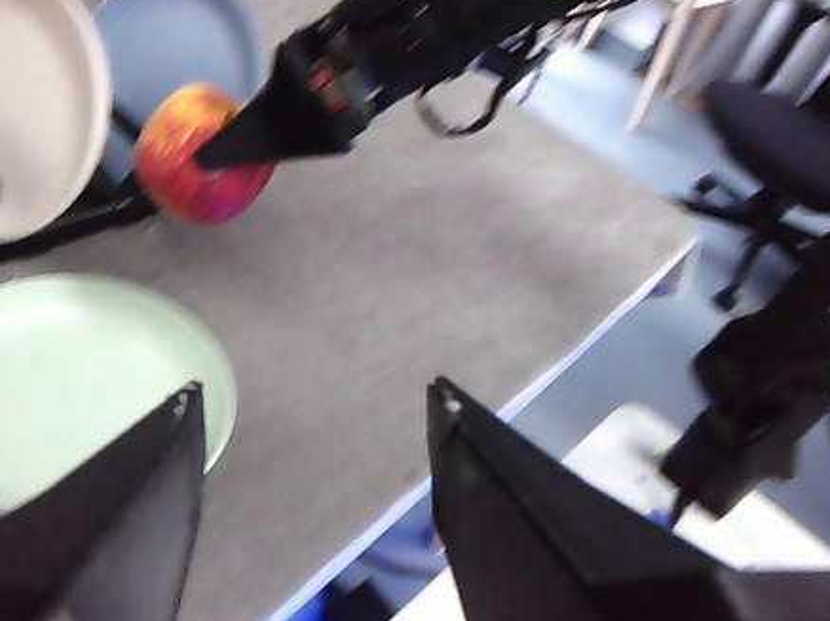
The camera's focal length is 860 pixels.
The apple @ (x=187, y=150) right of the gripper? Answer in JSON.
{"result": false}
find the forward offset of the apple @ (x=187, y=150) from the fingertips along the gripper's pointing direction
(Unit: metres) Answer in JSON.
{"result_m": 0.398}
